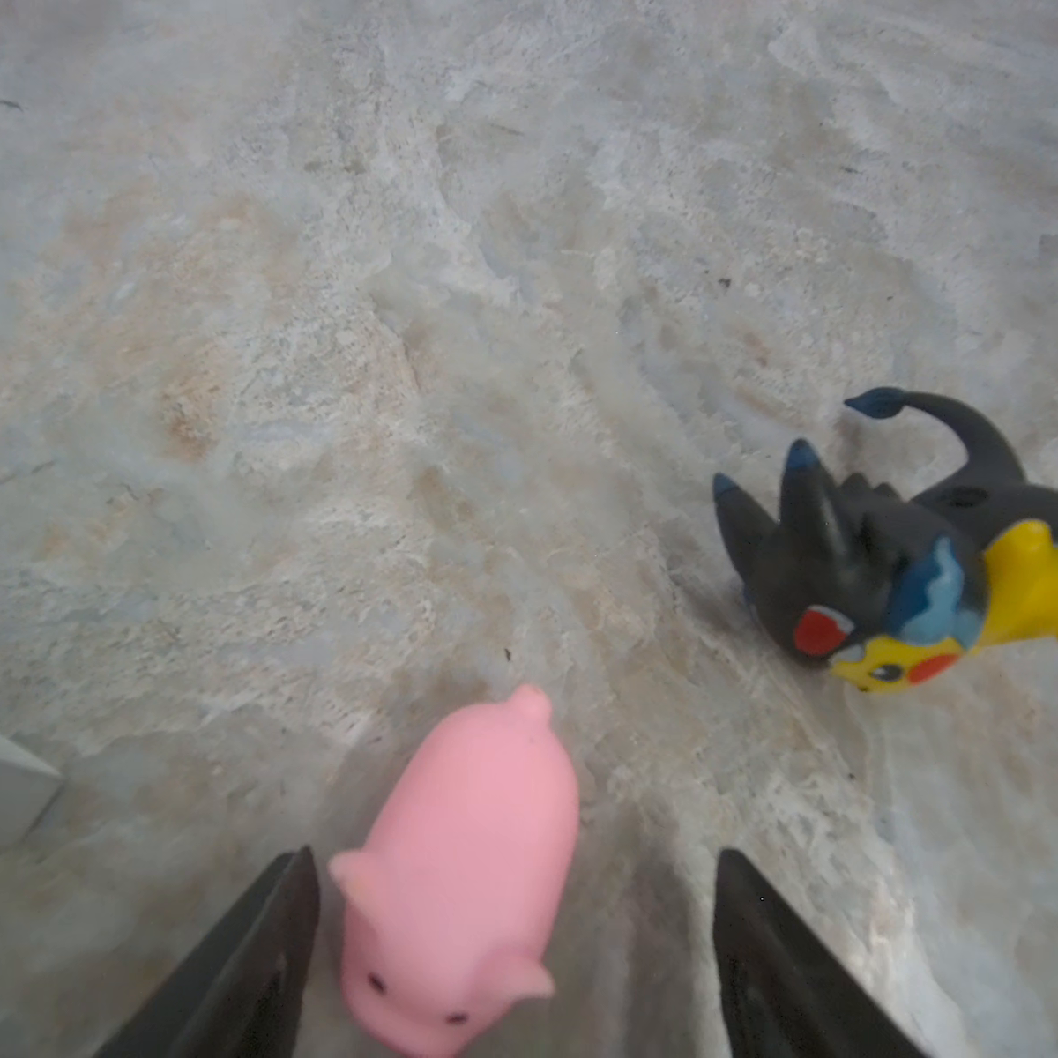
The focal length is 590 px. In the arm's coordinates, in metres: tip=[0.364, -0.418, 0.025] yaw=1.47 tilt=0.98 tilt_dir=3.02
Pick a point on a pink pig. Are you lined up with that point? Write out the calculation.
Pink pig: at (465, 870)
Where the gripper would land, going straight down: (512, 873)
Gap right in the image ~ -0.007 m
Gap up in the image ~ 0.000 m
Image right, in the arm's axes = (cos(yaw), sin(yaw)) = (cos(1.47), sin(1.47)) = (0.101, 0.995)
Image up, in the arm's axes = (-sin(yaw), cos(yaw)) = (-0.995, 0.101)
Move = gap right * image right + gap up * image up = -0.007 * (0.101, 0.995) + 0.000 * (-0.995, 0.101) = (-0.001, -0.007) m
Goal = tip + move = (0.364, -0.418) + (-0.001, -0.007) = (0.363, -0.425) m
Length of the move = sqrt((-0.001)**2 + (-0.007)**2) = 0.007 m
Lined up (within 0.02 m)? 0.007 < 0.02, so yes
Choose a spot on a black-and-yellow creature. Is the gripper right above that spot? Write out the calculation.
Black-and-yellow creature: at (912, 567)
Where the gripper would land, going straight down: (512, 873)
Gap right in the image ~ 0.061 m
Gap up in the image ~ 0.039 m
Image right, in the arm's axes = (cos(yaw), sin(yaw)) = (cos(1.47), sin(1.47)) = (0.101, 0.995)
Image up, in the arm's axes = (-sin(yaw), cos(yaw)) = (-0.995, 0.101)
Move = gap right * image right + gap up * image up = 0.061 * (0.101, 0.995) + 0.039 * (-0.995, 0.101) = (-0.033, 0.065) m
Goal = tip + move = (0.364, -0.418) + (-0.033, 0.065) = (0.331, -0.353) m
Length of the move = sqrt((-0.033)**2 + 0.065**2) = 0.073 m
Lined up (within 0.02 m)? 0.073 >= 0.02, so no
